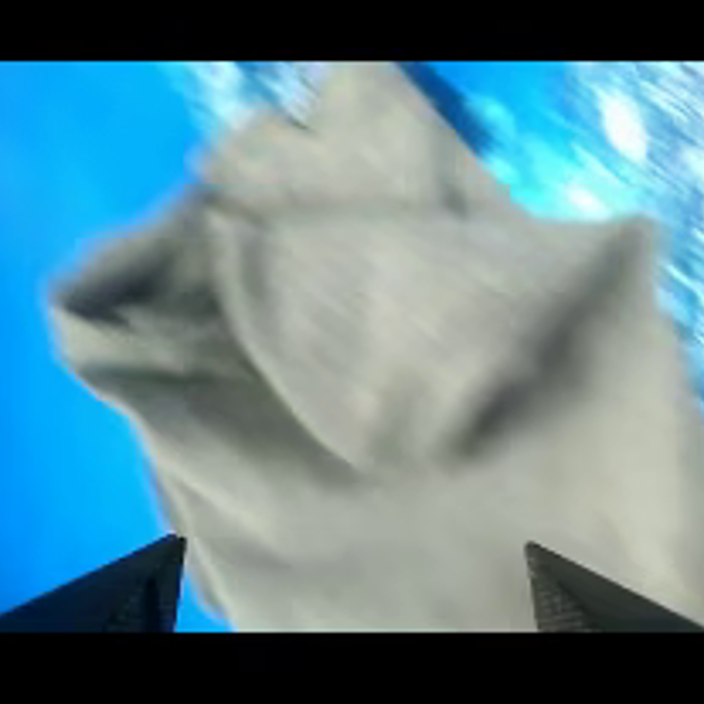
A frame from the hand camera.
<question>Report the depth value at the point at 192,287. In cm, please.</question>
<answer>roughly 37.2 cm</answer>
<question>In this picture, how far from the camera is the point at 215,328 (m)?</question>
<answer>roughly 0.365 m</answer>
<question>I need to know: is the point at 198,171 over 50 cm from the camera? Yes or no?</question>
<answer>no</answer>
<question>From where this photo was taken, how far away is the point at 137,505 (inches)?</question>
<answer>roughly 14.2 in</answer>
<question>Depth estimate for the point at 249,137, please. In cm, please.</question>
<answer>roughly 36.7 cm</answer>
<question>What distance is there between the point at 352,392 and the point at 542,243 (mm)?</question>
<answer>roughly 99 mm</answer>
